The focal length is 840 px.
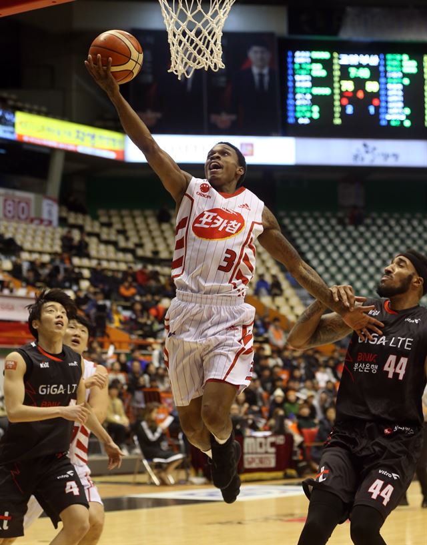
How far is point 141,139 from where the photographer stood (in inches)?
198

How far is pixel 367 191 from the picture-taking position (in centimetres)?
2872

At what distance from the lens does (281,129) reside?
2300 cm

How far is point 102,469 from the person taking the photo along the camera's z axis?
14531 mm

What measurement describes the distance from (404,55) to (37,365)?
19.5m

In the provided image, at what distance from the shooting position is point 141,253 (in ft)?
79.6

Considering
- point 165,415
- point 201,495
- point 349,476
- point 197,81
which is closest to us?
point 349,476

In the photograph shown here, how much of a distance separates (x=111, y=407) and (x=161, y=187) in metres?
14.7

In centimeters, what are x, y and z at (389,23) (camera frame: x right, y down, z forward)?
(538, -764, 2581)

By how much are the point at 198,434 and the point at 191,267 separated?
3.45 feet

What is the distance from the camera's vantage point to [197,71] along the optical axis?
23.5 metres

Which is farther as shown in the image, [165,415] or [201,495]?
[165,415]

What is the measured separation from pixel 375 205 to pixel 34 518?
24369mm

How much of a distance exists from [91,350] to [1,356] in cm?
253

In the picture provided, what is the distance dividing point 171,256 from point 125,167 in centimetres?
355

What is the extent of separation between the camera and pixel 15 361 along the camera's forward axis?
203 inches

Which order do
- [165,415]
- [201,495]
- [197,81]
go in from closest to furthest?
[201,495] → [165,415] → [197,81]

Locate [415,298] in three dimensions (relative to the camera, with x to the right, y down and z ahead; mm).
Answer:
(1185, 153, 4949)

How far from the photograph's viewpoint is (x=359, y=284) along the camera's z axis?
2556 cm

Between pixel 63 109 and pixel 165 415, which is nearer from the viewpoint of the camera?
pixel 165 415

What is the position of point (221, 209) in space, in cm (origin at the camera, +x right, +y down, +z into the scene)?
(5, -39, 524)

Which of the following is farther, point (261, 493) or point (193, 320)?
point (261, 493)

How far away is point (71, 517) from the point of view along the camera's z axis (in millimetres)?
5023
